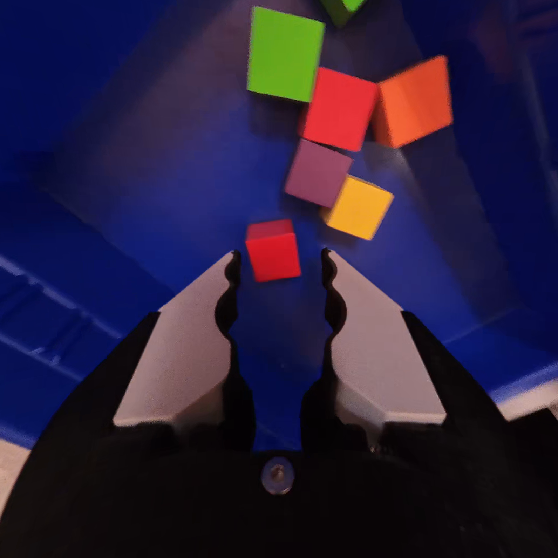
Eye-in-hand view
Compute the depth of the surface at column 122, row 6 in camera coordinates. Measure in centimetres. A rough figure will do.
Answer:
around 10 centimetres
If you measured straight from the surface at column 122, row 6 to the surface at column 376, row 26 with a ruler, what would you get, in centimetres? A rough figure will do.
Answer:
around 10 centimetres
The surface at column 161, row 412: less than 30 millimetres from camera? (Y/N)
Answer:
N
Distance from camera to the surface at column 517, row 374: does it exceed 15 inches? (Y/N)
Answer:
N
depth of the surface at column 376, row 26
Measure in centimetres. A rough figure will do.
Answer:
around 12 centimetres
